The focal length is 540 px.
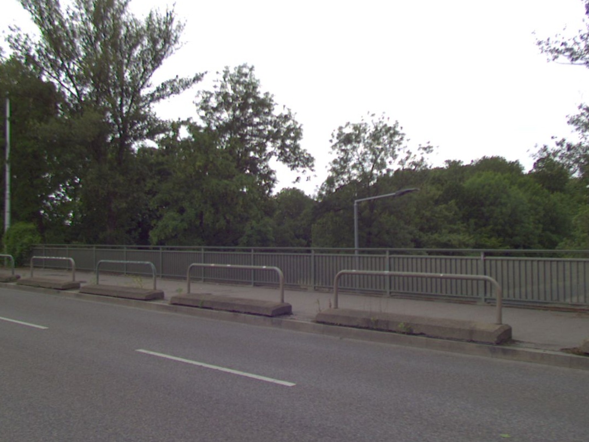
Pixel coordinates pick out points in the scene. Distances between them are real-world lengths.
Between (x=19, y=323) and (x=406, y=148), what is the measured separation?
31.9 metres

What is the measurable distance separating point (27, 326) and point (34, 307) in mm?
3773

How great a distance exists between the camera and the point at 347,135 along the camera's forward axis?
124 ft

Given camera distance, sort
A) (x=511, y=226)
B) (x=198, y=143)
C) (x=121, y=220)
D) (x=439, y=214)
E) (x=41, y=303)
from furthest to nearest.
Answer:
1. (x=511, y=226)
2. (x=439, y=214)
3. (x=121, y=220)
4. (x=198, y=143)
5. (x=41, y=303)

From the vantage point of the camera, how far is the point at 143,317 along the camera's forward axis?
12.3 meters

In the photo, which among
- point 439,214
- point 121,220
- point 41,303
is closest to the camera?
point 41,303

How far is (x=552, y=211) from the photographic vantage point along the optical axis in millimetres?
72792

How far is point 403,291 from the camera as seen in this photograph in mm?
13850

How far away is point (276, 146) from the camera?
34.9m

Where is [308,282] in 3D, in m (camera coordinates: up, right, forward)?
(-1.74, 0.41, 15.78)

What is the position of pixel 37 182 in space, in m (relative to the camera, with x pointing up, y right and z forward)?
(2.31, -16.09, 33.84)

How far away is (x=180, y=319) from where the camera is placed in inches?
462

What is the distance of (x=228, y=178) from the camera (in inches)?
1257

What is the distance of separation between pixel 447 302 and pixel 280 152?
2429 cm

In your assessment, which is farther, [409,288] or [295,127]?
[295,127]

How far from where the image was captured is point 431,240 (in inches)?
2017

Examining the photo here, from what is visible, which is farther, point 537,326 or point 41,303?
point 41,303

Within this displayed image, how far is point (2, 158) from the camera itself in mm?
32766

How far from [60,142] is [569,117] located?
2425 cm

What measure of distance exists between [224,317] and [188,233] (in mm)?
18650

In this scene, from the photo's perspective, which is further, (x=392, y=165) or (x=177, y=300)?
(x=392, y=165)

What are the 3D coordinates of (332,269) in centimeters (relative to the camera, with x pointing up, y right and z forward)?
(-132, 107, 1528)

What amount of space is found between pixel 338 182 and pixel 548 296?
88.9 feet
